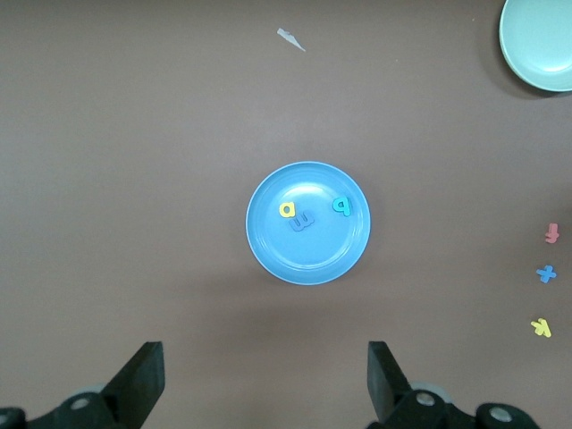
### How far does the point at (554,214) sit from the blue plate at (308,259) in centimetres? Roughly is fine. Number only.
42

### How far back from the lens is the blue plate at (308,259) in centimetres? Roughly is fine. Number only.
57

### The point at (359,324): more than 100 centimeters from the lens or not?
Nope

### In three-dimensional space, how far apart are the point at (395,127) and the point at (465,406) in centimetres? Roughly is fine. Number only.
50

### Camera distance of the point at (554,214) in centimetres? Roughly is fine. Number only.
58

### What's the camera's distance to the point at (177,304) in centimetres? Roughly is fine. Number only.
58

